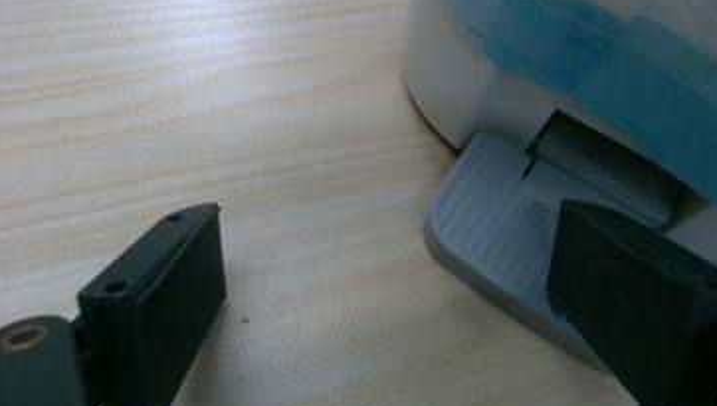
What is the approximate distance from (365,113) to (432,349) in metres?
0.08

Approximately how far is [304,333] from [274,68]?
0.311ft

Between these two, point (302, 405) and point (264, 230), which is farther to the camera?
point (264, 230)

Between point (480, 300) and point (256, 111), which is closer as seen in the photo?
point (480, 300)

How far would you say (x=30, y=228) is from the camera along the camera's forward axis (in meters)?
0.11

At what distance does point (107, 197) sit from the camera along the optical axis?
120 mm

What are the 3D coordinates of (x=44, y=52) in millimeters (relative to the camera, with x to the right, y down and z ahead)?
(-107, -51, 143)

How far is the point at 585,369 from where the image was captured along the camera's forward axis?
4.33 inches

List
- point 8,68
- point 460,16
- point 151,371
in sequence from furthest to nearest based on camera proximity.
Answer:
point 8,68 → point 460,16 → point 151,371

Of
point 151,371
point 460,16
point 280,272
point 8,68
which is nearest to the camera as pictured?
point 151,371

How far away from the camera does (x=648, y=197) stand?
0.10 m

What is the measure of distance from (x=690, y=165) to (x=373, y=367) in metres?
0.08

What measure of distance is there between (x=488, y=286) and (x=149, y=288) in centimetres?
7.1

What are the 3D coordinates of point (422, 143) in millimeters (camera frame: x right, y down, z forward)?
(22, -20, 147)

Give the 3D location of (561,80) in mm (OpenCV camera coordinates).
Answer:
(42, -26, 89)

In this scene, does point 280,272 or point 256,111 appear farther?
point 256,111

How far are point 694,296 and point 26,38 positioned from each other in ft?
0.64

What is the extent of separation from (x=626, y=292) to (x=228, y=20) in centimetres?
15.7

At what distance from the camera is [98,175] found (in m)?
0.12

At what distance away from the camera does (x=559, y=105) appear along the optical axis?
0.10 metres

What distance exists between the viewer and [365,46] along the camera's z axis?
16.7 centimetres

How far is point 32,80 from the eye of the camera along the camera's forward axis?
13.6 cm

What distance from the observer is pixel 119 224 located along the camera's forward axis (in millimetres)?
116
